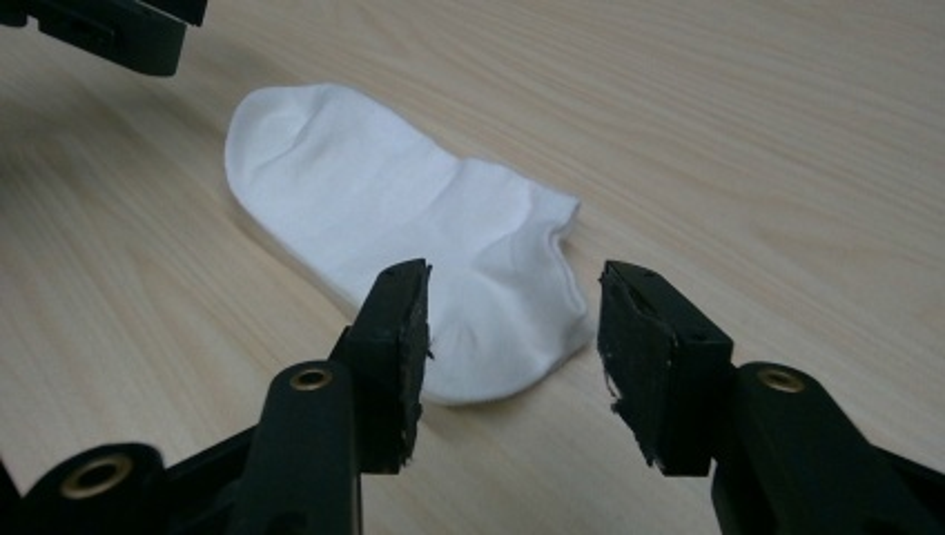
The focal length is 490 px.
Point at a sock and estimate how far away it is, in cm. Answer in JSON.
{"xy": [368, 201], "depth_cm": 20.8}
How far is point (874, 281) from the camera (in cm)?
18.3
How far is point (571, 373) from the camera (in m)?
0.166
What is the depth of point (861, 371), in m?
0.164
